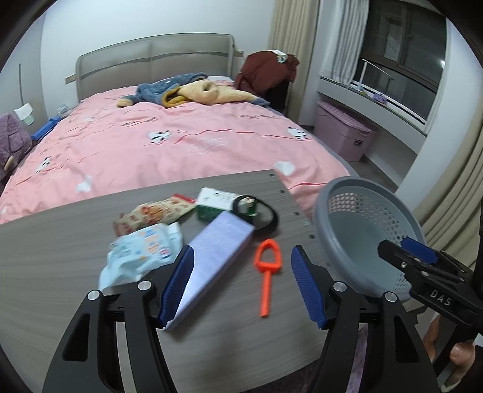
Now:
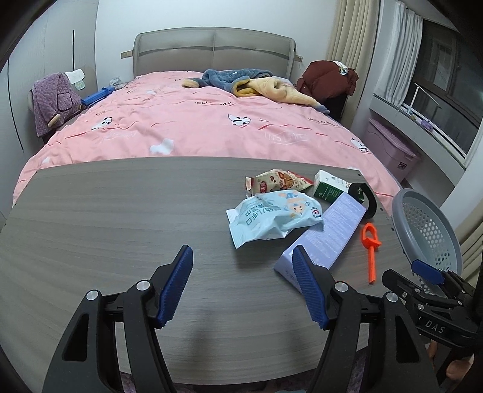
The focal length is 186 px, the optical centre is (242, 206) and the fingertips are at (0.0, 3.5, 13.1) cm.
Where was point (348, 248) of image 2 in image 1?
[228, 280]
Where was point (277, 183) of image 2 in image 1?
[141, 220]
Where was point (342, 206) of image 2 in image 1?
[214, 232]
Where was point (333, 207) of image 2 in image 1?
[201, 237]
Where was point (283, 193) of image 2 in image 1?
[144, 231]
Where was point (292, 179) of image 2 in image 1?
[163, 209]
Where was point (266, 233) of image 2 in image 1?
[117, 280]
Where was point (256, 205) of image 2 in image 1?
[113, 252]
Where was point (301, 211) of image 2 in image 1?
[154, 250]
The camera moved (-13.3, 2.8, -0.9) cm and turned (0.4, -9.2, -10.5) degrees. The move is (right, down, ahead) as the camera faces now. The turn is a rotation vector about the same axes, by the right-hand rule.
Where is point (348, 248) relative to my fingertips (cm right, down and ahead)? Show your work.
Match in image 1: (228, 280)
Lens distortion: too large to triangulate
Depth ≈ 21.2 cm
Right of the camera ≈ 14.0 cm
Down from the camera ≈ 5.5 cm
From the fingertips = (right, down, depth) - fingertips = (14.0, 5.5, 21.2) - (0.0, 3.5, 13.1) = (14.0, 2.0, 8.1) cm
Is that point where the fingertips would close? no
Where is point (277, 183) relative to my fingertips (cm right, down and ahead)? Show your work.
Match in image 1: (141, 220)
Lens distortion: too large to triangulate
Depth ≈ 22.5 cm
Right of the camera ≈ 4.4 cm
Down from the camera ≈ -2.9 cm
From the fingertips = (right, down, depth) - fingertips = (4.4, -2.9, 22.5) - (0.0, 3.5, 13.1) = (4.4, -6.4, 9.4) cm
Is that point where the fingertips would close? no
